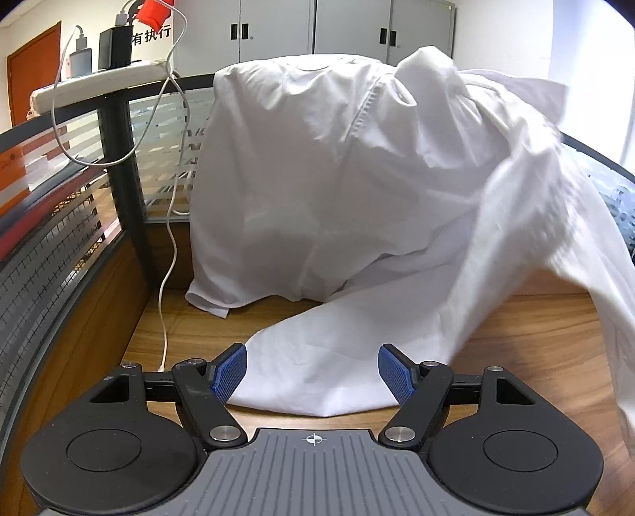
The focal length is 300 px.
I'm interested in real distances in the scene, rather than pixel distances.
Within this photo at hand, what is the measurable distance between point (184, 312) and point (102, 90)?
326 millimetres

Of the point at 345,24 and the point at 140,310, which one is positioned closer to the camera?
the point at 140,310

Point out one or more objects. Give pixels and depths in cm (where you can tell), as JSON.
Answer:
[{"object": "white charging cable", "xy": [160, 304]}, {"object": "white shirt", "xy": [337, 167]}, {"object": "wooden desk", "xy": [548, 349], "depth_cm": 37.5}, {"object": "glass partition", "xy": [158, 131]}]

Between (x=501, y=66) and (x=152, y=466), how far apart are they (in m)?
1.637

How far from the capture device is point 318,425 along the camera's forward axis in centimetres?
29.7

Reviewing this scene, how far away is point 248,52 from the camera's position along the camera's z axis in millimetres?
1534

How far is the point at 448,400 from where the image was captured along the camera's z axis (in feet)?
0.263

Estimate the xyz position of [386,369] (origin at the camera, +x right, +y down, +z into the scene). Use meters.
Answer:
(0.029, 0.042, 0.119)

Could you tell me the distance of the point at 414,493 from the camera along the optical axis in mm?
38

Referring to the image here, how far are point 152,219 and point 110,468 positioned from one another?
16.46 inches

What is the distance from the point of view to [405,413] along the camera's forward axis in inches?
2.55

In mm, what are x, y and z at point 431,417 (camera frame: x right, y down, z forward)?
(28, 36, 62)

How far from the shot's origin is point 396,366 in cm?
10.8

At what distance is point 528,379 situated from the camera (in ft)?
1.098

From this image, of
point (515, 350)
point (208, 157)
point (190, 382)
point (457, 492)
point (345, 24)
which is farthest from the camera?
point (345, 24)

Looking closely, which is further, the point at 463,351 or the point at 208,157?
the point at 463,351

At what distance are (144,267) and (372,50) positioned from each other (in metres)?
1.799

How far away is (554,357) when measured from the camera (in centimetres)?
36.2
